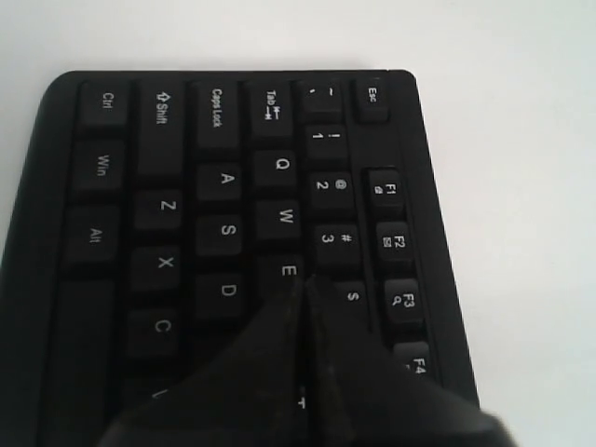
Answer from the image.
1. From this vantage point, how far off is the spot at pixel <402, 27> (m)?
0.209 meters
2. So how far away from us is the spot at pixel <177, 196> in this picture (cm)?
15.0 centimeters
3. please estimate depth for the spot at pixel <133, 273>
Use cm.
13.9 centimeters
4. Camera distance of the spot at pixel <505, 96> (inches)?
8.0 inches
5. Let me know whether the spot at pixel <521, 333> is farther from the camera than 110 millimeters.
Yep
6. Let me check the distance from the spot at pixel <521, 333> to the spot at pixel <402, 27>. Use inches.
5.4 inches
